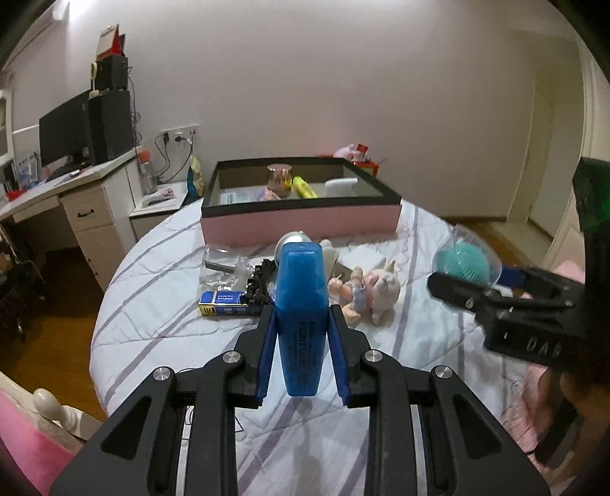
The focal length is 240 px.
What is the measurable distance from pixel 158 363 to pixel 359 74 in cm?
160.3

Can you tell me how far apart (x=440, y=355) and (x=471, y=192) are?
239.7 centimetres

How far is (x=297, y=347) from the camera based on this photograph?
0.104m

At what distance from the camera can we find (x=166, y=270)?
0.246 m

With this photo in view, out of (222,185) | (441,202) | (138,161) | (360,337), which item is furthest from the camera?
(441,202)

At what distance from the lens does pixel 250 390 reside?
0.062 meters

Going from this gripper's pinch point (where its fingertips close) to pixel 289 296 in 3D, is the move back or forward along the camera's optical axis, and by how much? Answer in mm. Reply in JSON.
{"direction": "back", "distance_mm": 36}

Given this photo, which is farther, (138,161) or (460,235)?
(138,161)

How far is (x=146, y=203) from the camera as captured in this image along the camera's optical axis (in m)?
1.024

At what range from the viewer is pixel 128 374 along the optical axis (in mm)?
136

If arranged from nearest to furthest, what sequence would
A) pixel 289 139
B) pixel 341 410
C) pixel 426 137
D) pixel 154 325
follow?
pixel 341 410 → pixel 154 325 → pixel 289 139 → pixel 426 137

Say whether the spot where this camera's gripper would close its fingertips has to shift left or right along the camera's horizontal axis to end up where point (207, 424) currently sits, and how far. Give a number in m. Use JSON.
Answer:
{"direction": "left", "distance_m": 0.022}

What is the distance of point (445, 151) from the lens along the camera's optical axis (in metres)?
1.532

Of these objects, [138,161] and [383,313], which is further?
[138,161]

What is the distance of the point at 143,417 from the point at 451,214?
8.067ft

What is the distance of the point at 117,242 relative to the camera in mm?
854

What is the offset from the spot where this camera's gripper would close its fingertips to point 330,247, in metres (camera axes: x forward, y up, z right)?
(0.094, 0.039, 0.031)

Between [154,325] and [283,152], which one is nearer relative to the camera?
[154,325]

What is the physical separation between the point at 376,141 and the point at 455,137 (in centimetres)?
81.0

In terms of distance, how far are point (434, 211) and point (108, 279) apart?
2.468 m

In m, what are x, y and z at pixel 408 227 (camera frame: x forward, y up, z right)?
(0.353, 0.038, 0.178)

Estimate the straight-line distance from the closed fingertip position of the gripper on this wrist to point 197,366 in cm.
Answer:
10.0

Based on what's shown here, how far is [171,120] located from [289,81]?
0.712 metres

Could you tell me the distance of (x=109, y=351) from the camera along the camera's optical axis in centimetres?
14.7

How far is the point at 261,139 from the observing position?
4.134 ft

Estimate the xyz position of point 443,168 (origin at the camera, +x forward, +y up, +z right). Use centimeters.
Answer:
(162.1, 69.9, 122.3)

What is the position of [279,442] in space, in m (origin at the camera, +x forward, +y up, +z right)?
(0.114, -0.123, -0.013)
